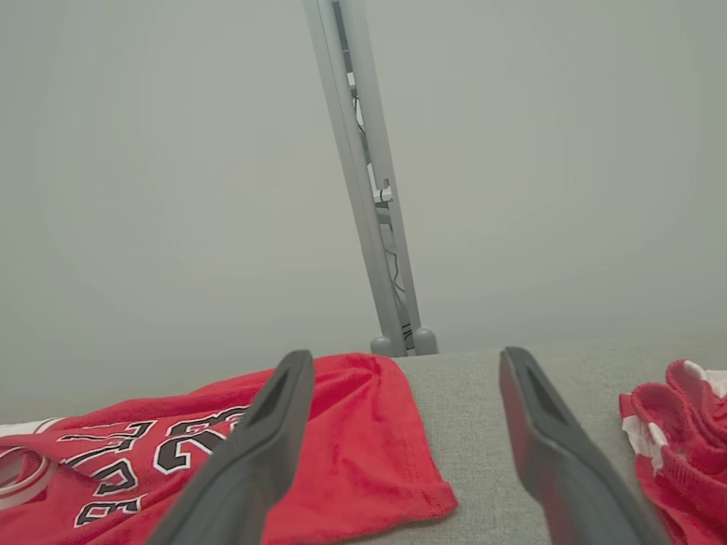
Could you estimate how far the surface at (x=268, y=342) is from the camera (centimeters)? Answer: around 84.3 centimeters
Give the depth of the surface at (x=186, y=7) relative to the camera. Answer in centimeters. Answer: around 65.7 centimeters
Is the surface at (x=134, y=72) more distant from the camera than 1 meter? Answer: no
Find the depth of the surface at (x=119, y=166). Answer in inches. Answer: around 29.9 inches
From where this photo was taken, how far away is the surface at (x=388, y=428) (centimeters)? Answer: around 34.2 centimeters
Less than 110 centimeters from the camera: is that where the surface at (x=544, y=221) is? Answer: yes
